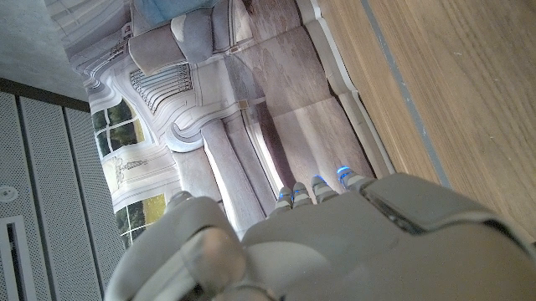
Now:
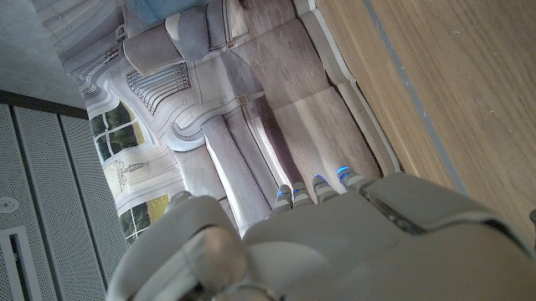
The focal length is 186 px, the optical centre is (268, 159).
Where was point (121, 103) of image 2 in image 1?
[123, 100]
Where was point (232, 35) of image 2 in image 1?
[236, 39]
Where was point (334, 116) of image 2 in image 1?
[334, 127]
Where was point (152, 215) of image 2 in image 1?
[147, 214]
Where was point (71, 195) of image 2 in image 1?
[71, 187]
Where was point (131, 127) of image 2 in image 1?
[131, 124]
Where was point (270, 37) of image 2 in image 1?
[274, 43]
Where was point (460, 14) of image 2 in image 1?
[462, 36]
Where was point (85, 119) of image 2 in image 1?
[89, 113]
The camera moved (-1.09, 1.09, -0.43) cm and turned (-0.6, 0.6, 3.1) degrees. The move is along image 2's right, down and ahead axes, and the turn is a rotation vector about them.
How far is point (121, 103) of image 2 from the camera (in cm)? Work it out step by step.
In image 1: (123, 100)
Lens distortion: small
Without the rotation = (123, 100) rotated by (0.6, -0.6, -3.1) degrees = (116, 105)
Disparity in x = 116 − 121 = -5 px, too small to triangulate
Depth by eye ≈ 68.6 cm
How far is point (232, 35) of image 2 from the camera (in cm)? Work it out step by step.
In image 1: (236, 39)
Lens distortion: small, but non-square pixels can throw off triangulation
Depth by eye ≈ 54.0 cm
